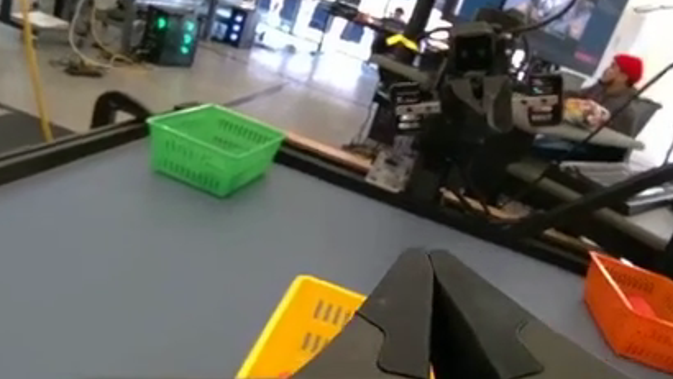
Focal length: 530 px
What is the distance between the camera and the spot at pixel column 608, row 324 in centimetres? A rough figure will do.
56
What is the distance between the camera and the spot at pixel column 77, row 286 in centimetres? A rough figure will do.
39
What is the distance between the camera and the spot at pixel column 183, row 320 in centimetres? A rough figure will do.
38
What is the distance between the camera and the spot at pixel column 350, row 304 in centimetres? A rough figure will do.
37
What is the distance between the camera and the spot at pixel column 33, row 237 in centimetres? A rough figure will do.
43
What is the distance between the camera and the spot at pixel column 270, row 258 in centimetres? A rough figure will do.
50
Range to the spot at pixel column 376, row 164 in centimetres? A rough figure will do.
77
